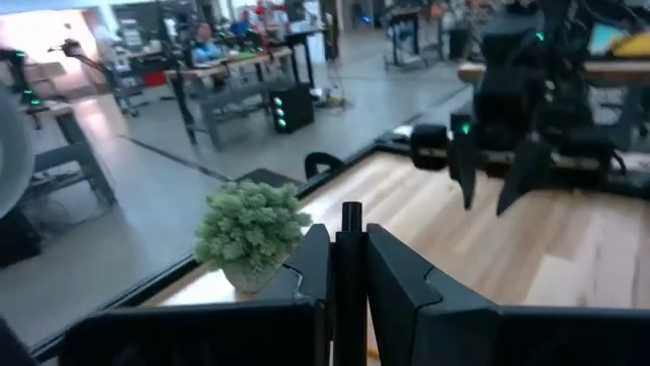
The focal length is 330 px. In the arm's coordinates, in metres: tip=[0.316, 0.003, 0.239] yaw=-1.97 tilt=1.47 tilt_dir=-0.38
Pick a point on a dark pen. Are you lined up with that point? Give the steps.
Dark pen: pixel (349, 275)
Spot straight below the gripper: (357, 243)
Offset right in the image ~ -0.004 m
Offset up in the image ~ -0.016 m
Image right, in the arm's axes = (cos(yaw), sin(yaw)) = (cos(-1.97), sin(-1.97)) = (-0.389, -0.921)
Image up, in the arm's axes = (-sin(yaw), cos(yaw)) = (0.921, -0.389)
Move = offset right * image right + offset up * image up = -0.004 * (-0.389, -0.921) + (-0.016) * (0.921, -0.389) = (-0.013, 0.010) m
New position = tip + move = (0.316, 0.003) + (-0.013, 0.010) = (0.303, 0.013) m
Length of the move = sqrt((-0.013)**2 + 0.010**2) = 0.016 m
Lined up (within 0.02 m)? 0.016 < 0.02, so yes
